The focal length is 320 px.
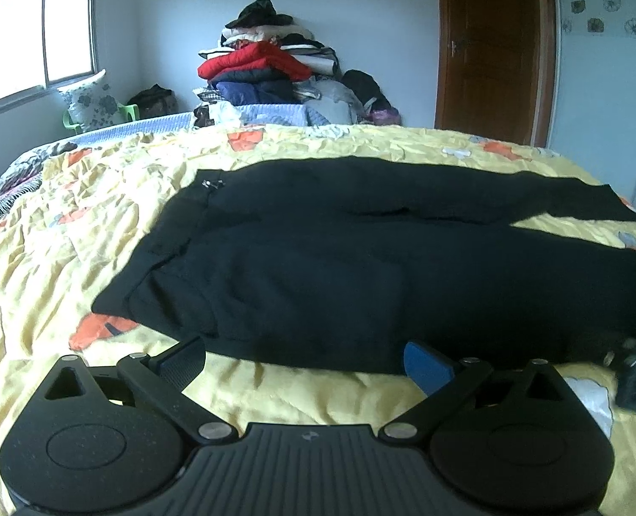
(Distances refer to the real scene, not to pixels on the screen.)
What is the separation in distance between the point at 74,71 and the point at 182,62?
972mm

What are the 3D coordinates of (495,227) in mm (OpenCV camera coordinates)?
(182, -32, 284)

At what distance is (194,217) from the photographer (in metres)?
0.332

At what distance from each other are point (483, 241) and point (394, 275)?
0.104m

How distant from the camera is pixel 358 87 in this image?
207.3 centimetres

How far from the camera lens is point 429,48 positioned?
192.6 cm

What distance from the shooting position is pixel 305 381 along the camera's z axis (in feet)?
0.580

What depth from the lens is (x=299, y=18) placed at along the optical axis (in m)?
1.922

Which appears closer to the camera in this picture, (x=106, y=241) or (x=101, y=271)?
(x=101, y=271)

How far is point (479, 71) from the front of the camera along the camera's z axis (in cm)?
189.5

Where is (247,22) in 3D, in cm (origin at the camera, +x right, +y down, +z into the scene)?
(-44.9, -156.1, 160.8)

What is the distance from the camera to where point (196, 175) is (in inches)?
17.12

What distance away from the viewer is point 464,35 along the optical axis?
1752 millimetres

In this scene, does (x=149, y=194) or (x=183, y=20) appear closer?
(x=149, y=194)

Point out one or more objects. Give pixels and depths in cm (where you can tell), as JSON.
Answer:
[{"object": "patterned pillow", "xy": [91, 102], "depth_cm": 154.4}, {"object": "black pants", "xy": [355, 278], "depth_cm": 23.7}, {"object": "yellow quilt", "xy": [59, 235], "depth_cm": 31.9}, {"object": "window", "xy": [38, 41]}, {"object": "brown door", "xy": [489, 58], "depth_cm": 180.9}]

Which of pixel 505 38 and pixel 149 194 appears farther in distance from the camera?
pixel 505 38

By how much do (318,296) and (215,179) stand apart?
0.893 ft

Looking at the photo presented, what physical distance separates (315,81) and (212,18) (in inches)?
45.26
